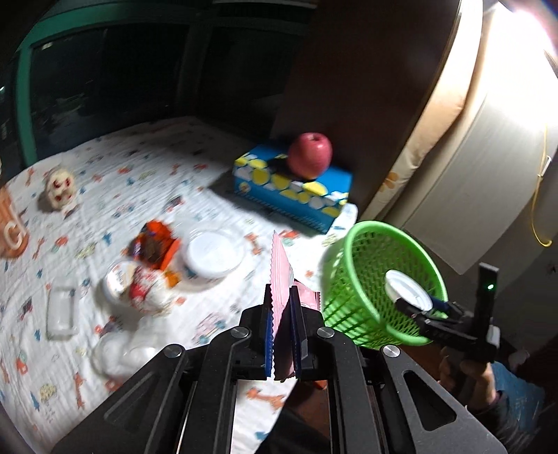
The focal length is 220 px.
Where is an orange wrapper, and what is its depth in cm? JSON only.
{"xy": [155, 244], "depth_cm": 26.5}
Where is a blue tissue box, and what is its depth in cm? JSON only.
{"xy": [293, 188], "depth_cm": 38.3}
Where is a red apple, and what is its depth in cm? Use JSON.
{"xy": [310, 155], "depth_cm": 35.0}
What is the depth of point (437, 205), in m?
0.59
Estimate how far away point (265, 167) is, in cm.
39.3
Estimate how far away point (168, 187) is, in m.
0.41
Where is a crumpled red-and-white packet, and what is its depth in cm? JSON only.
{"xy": [139, 290], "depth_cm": 19.4}
